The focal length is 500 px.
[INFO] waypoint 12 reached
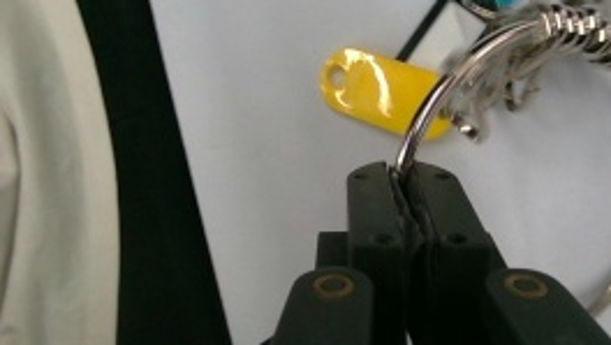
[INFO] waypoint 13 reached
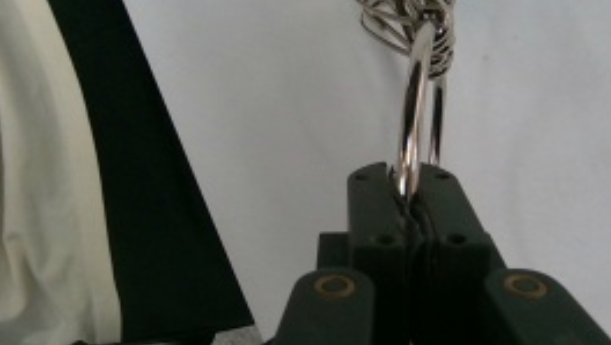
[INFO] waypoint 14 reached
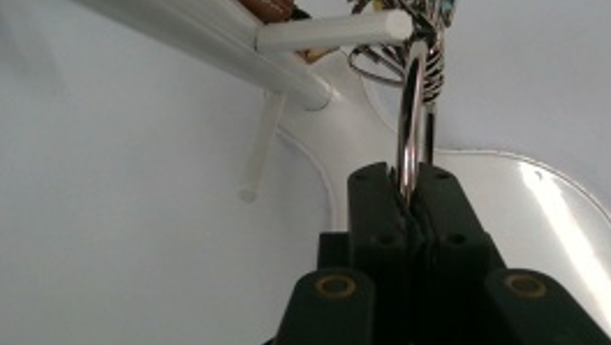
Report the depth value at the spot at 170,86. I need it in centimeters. 30.7
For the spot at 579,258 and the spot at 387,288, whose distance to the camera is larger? spot at 579,258
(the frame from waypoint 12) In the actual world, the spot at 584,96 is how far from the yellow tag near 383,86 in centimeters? 6.1
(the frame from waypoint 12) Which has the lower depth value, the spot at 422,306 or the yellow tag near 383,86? spot at 422,306
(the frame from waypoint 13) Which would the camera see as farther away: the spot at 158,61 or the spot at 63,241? spot at 63,241
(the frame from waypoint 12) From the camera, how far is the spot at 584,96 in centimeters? 14.2
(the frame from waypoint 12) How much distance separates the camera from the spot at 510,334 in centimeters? 6.1
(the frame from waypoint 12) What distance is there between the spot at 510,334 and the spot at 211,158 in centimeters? 14.7
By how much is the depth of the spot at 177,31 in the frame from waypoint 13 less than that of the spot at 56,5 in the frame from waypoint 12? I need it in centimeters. 6.9
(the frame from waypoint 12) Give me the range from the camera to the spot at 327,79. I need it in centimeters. 16.9
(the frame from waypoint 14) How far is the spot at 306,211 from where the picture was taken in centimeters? 29.1
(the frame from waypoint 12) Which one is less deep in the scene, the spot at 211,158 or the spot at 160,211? spot at 211,158
